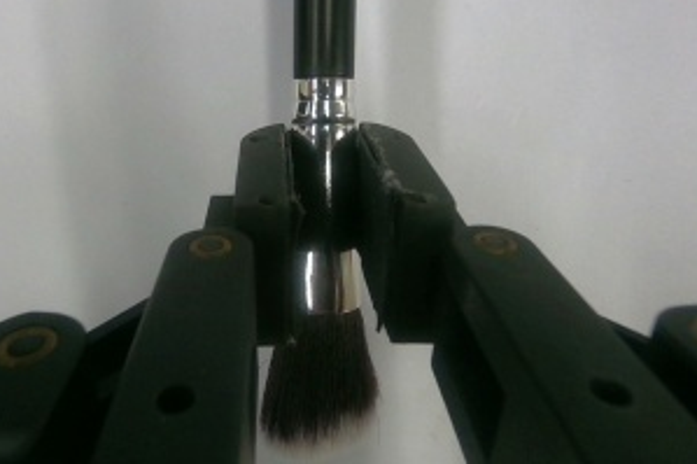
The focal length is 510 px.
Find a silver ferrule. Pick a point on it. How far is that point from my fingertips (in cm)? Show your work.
Where the fingertips would meet: pixel (326, 213), depth: about 11.2 cm
Silver ferrule: pixel (325, 108), depth: about 9.0 cm
Forward = object depth - fingertip depth = 9.0 - 11.2 = -2.2 cm
Right of the fingertips: about -0.2 cm
Down from the fingertips: about -2.0 cm
Distance = sqrt(forward^2 + right^2 + down^2) = sqrt((-2.2)^2 + (-0.2)^2 + (-2.0)^2) = 3.0 cm
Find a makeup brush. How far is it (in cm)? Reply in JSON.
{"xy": [322, 390], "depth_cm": 8.9}
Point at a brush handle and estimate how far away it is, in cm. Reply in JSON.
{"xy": [336, 19], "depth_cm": 8.8}
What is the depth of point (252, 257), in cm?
7.1
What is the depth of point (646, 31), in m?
0.128
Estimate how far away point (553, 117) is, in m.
0.131
